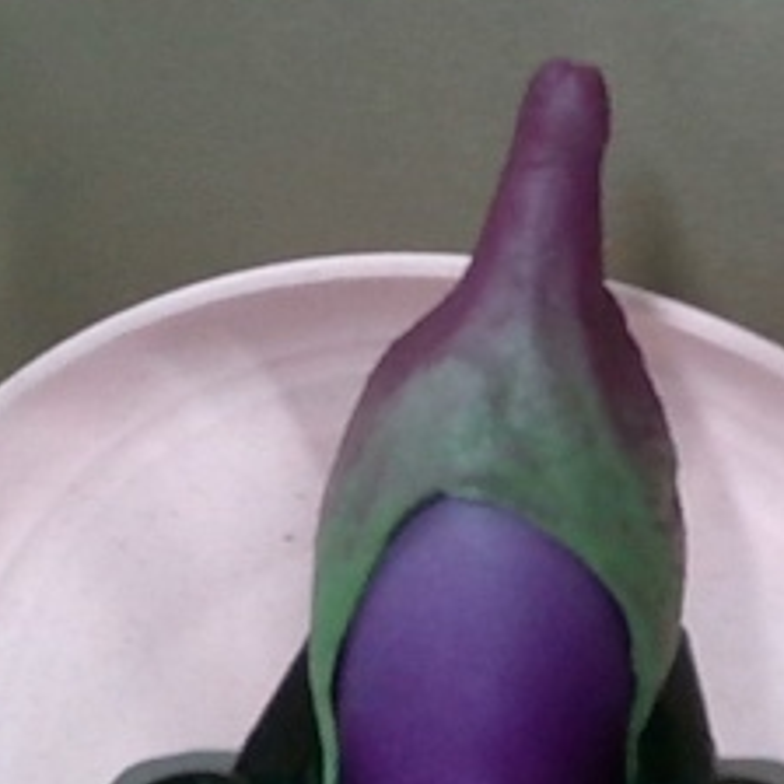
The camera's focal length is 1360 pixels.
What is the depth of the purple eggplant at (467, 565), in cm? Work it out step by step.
Real size ~ 3.6 cm
Endpoints: (318, 563), (682, 569)
Size in pixels = sqrt((682 - 318)**2 + (569 - 563)**2) = 364 px
Depth = focal length * real size / size in pixels = 1360 * 3.6 / 364 = 13.5 cm
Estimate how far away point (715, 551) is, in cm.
18.8
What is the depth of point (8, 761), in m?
0.207
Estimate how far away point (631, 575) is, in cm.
12.9
